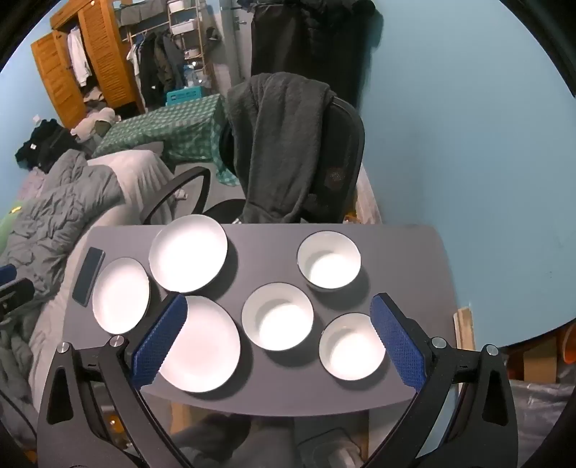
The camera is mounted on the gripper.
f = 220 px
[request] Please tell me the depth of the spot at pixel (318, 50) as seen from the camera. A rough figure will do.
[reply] 63 centimeters
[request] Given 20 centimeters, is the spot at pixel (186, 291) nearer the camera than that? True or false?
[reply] false
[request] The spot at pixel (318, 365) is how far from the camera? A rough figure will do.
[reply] 29 centimeters
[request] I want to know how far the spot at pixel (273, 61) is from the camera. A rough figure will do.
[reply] 71 centimeters
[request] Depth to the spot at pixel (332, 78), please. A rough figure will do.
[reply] 74 centimeters
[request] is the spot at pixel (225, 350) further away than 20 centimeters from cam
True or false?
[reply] true
